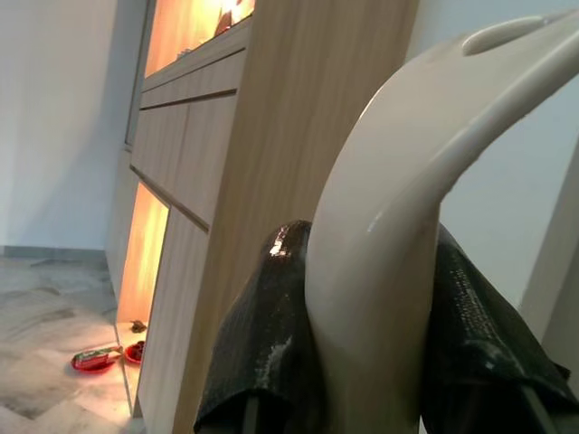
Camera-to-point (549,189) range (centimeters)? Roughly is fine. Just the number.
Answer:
67
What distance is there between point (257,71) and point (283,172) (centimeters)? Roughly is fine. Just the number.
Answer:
23
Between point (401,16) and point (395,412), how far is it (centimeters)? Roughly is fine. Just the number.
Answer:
105
